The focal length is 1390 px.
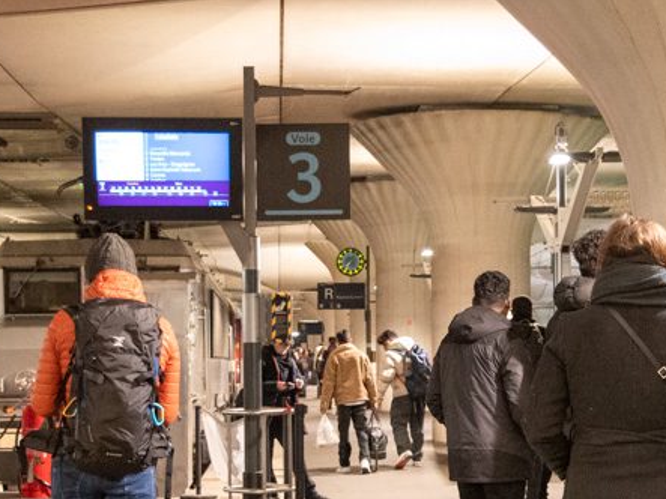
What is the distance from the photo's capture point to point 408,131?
19444 mm

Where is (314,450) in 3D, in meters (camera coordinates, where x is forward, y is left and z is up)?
(21.23, 0.27, -3.07)

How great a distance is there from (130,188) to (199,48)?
367cm

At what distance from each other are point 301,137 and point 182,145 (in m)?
0.96

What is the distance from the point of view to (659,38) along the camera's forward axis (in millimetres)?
9009

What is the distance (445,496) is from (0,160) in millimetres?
11418

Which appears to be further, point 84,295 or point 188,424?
point 188,424

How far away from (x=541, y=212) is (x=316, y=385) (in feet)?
104

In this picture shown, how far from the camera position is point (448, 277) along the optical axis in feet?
67.4

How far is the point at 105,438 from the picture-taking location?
5403 mm

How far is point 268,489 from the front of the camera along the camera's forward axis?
11.7m

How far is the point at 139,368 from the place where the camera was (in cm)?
557

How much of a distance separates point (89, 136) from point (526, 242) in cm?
1053

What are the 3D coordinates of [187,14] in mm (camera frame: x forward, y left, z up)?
(13198, 1354, 2197)

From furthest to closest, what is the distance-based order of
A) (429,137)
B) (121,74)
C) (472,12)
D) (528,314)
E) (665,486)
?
(429,137) → (121,74) → (472,12) → (528,314) → (665,486)

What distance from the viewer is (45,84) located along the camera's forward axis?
1677cm

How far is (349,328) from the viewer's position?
40.7 meters

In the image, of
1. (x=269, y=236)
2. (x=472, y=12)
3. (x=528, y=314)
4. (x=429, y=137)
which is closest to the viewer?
(x=528, y=314)

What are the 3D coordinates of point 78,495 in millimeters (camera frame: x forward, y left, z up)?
(5633, 1016, -987)

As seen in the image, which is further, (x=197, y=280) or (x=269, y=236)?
(x=269, y=236)

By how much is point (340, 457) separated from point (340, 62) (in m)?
4.93

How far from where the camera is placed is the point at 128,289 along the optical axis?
18.9 feet
